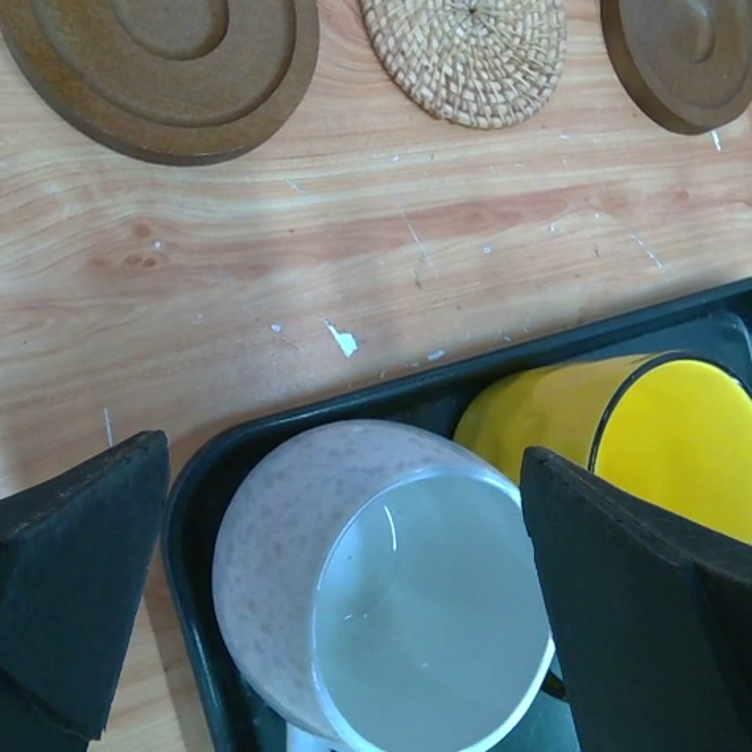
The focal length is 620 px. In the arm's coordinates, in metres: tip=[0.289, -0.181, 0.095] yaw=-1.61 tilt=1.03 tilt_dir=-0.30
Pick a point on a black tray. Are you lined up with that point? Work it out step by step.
Black tray: at (748, 324)
Going straight down, the gripper lands at: (306, 452)
Gap right in the image ≈ 0.273 m
Gap up in the image ≈ 0.074 m
Image right, in the arm's axes = (cos(yaw), sin(yaw)) = (cos(-1.61), sin(-1.61)) = (-0.039, -0.999)
Image up, in the arm's axes = (-sin(yaw), cos(yaw)) = (0.999, -0.039)
Move = gap right × image right + gap up × image up = 0.273 × (-0.039, -0.999) + 0.074 × (0.999, -0.039) = (0.063, -0.276) m
New position = tip + move = (0.289, -0.181) + (0.063, -0.276) = (0.352, -0.457) m
Distance to move = √(0.063² + (-0.276)²) = 0.283 m
Lined up (within 0.02 m)? 0.283 ≥ 0.02, so no
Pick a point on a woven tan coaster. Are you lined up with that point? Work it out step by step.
Woven tan coaster: at (477, 57)
Going straight down, the gripper lands at: (306, 452)
Gap right in the image ≈ 0.088 m
Gap up in the image ≈ 0.172 m
Image right, in the arm's axes = (cos(yaw), sin(yaw)) = (cos(-1.61), sin(-1.61)) = (-0.039, -0.999)
Image up, in the arm's axes = (-sin(yaw), cos(yaw)) = (0.999, -0.039)
Move = gap right × image right + gap up × image up = 0.088 × (-0.039, -0.999) + 0.172 × (0.999, -0.039) = (0.168, -0.095) m
New position = tip + move = (0.289, -0.181) + (0.168, -0.095) = (0.457, -0.276) m
Distance to move = √(0.168² + (-0.095)²) = 0.193 m
Lined up (within 0.02 m)? 0.193 ≥ 0.02, so no
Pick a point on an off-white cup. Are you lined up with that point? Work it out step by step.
Off-white cup: at (383, 610)
Going straight down, the gripper lands at: (306, 452)
Gap right in the image ≈ 0.046 m
Gap up in the image ≈ -0.057 m
Image right, in the arm's axes = (cos(yaw), sin(yaw)) = (cos(-1.61), sin(-1.61)) = (-0.039, -0.999)
Image up, in the arm's axes = (-sin(yaw), cos(yaw)) = (0.999, -0.039)
Move = gap right × image right + gap up × image up = 0.046 × (-0.039, -0.999) + (-0.057) × (0.999, -0.039) = (-0.059, -0.044) m
New position = tip + move = (0.289, -0.181) + (-0.059, -0.044) = (0.230, -0.225) m
Distance to move = √((-0.059)² + (-0.044)²) = 0.074 m
Lined up (within 0.02 m)? 0.074 ≥ 0.02, so no
